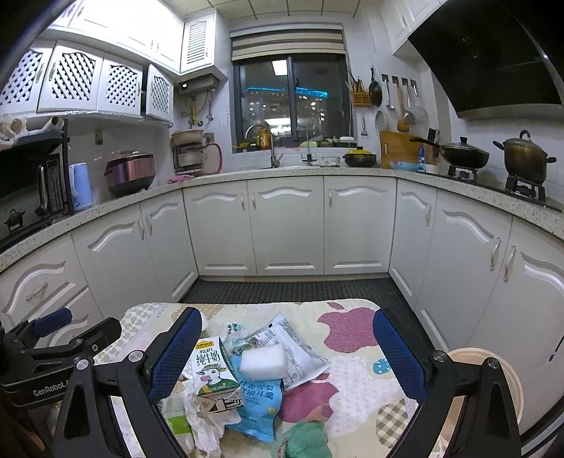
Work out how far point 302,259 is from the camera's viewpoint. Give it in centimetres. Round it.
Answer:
The camera is 144 centimetres from point 302,259.
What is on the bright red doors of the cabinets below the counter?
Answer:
Those lower cabinet doors are white, not red, and they have metal handles.
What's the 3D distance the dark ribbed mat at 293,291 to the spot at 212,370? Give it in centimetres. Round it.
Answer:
I'd say 122 centimetres.
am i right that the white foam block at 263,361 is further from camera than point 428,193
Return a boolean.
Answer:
false
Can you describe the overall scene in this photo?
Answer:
This is a kitchen with cabinets and a speckled countertop wrapping around the room, with a window above the sink area. Pots sit on the stove at the right, and utensils hang on the wall. In the foreground, two black gripper arms reach toward a cloth-covered surface with assorted packages and other items on it.
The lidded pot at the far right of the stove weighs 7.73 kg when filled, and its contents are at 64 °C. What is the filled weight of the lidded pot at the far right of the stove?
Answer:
7.73 kg
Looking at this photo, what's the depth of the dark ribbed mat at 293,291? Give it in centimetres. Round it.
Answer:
It's roughly 141 centimetres from the lens.
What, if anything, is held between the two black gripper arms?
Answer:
Nothing visible
